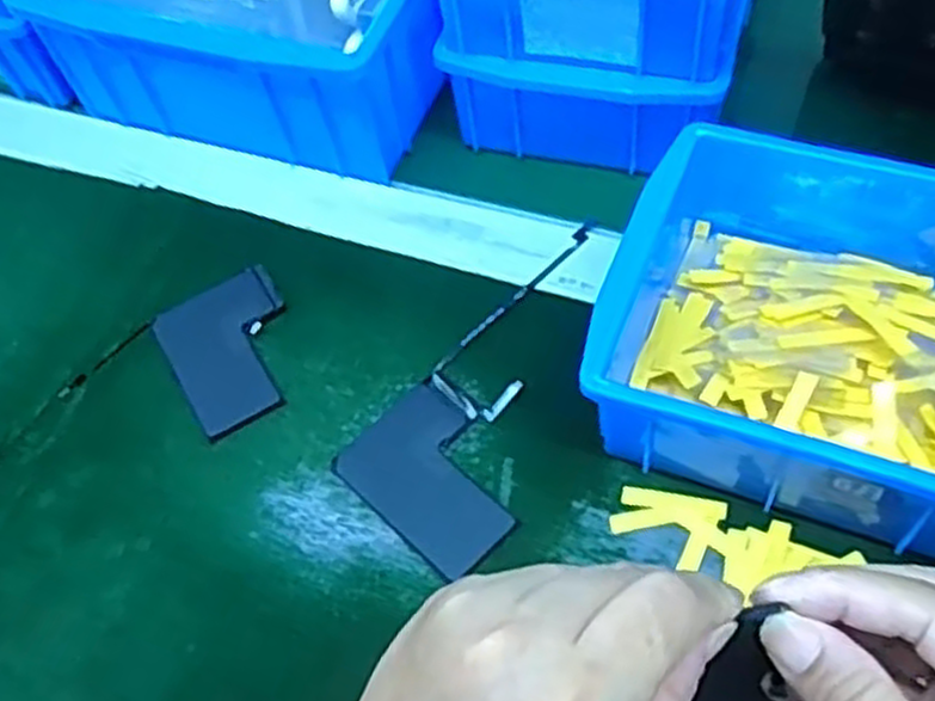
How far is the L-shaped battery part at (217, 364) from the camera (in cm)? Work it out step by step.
Opposite edges: (204, 290), (267, 412)
Real size ≈ 6.3 cm
Size in the image = √((267 - 204)² + (412 - 290)²) = 137 px
Focal length ≈ 920 px
Distance from the camera = focal length × real size / size in the image = 920 × 6.3 / 137 = 42.3 cm
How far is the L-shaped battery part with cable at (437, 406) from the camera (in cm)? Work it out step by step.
Opposite edges: (333, 472), (587, 233)
Real size ≈ 15.0 cm
Size in the image = √((587 - 333)² + (472 - 233)²) = 349 px
Distance from the camera = focal length × real size / size in the image = 920 × 15.0 / 349 = 39.5 cm
